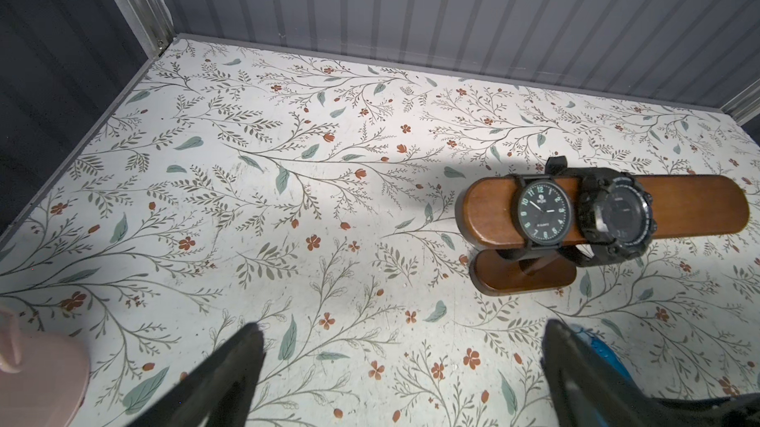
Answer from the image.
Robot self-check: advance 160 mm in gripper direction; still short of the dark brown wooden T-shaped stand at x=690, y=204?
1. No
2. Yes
1. No
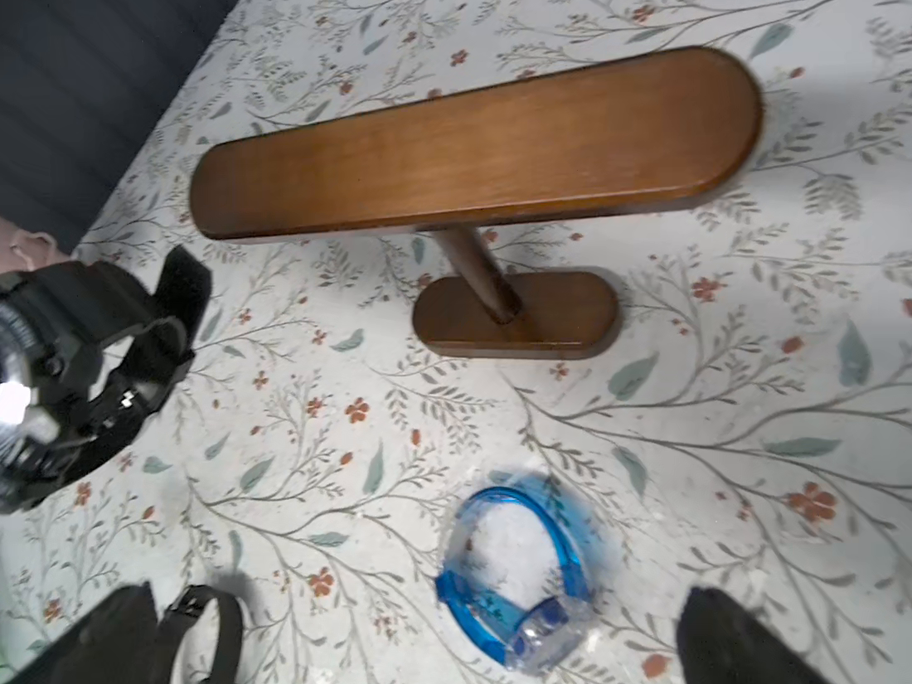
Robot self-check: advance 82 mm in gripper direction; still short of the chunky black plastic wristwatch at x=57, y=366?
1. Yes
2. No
2. No
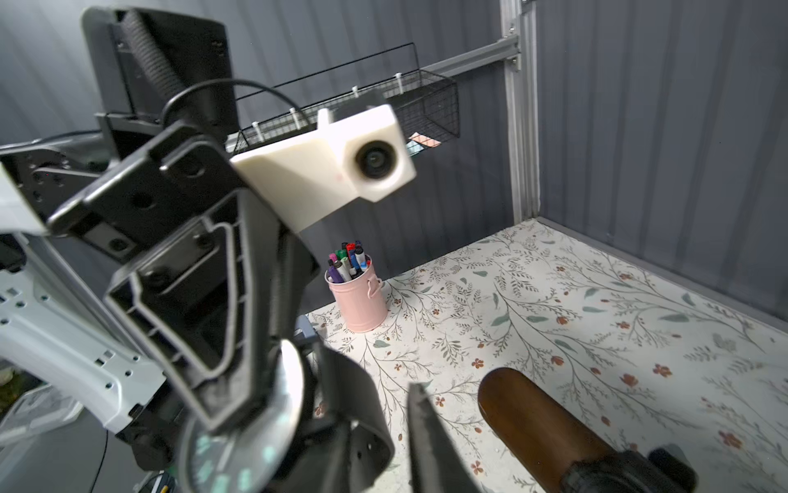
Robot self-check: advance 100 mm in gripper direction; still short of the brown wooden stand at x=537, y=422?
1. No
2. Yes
1. No
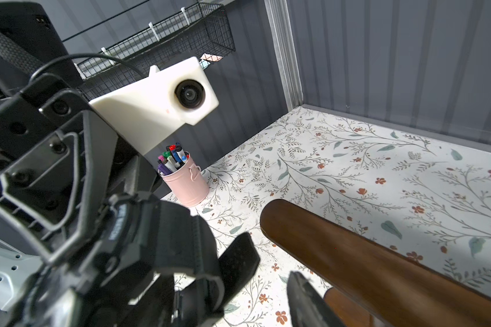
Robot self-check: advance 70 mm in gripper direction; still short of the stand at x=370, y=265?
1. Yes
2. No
2. No
